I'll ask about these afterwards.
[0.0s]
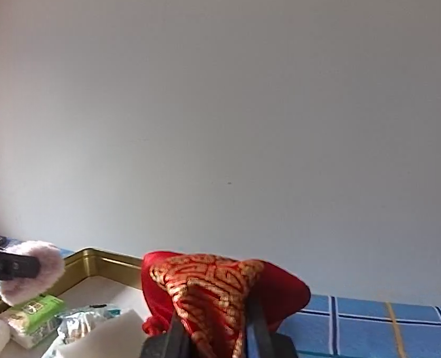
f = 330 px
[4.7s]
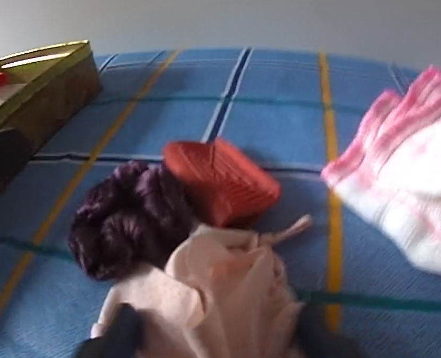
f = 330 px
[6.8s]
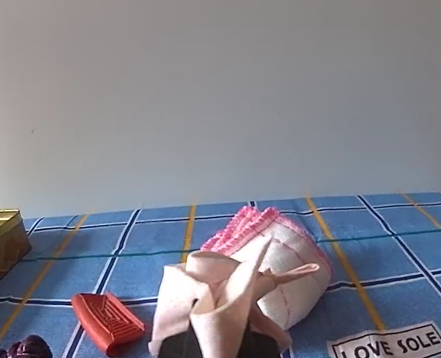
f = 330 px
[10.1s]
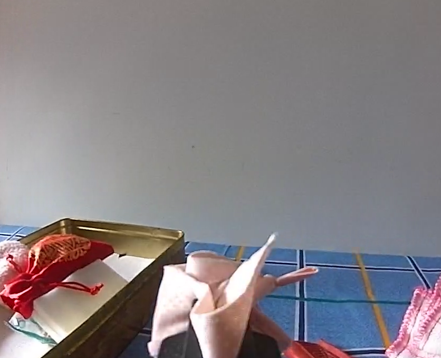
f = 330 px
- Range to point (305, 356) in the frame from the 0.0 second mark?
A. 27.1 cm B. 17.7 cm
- A
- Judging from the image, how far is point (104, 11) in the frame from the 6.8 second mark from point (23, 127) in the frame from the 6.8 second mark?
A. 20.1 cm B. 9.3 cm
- A
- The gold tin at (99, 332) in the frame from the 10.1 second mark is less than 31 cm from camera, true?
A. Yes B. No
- A
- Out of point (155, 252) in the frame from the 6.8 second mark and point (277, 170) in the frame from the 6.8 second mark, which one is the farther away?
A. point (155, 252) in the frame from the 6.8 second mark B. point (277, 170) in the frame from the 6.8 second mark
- B
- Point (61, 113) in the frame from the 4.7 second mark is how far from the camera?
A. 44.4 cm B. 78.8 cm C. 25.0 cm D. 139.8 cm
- C
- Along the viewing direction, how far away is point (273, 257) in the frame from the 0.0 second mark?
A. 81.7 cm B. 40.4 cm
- B
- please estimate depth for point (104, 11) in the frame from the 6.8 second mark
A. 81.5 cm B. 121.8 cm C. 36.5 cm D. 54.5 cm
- C
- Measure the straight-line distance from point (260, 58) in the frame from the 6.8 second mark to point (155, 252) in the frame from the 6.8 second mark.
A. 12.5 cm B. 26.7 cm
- B
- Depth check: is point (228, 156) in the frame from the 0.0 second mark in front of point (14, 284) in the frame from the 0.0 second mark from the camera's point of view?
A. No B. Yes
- A
